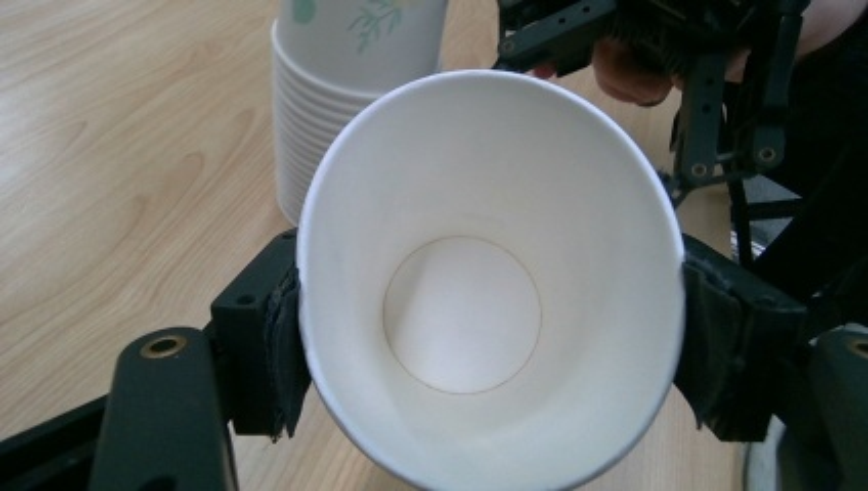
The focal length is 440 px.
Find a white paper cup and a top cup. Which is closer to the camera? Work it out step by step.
White paper cup: pixel (490, 238), depth ≈ 13.2 cm
Top cup: pixel (363, 43), depth ≈ 15.7 cm
Depths: 13.2 < 15.7
Closer to the camera: white paper cup
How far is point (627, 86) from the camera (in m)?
0.208
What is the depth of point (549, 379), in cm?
10.3
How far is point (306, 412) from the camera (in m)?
0.194
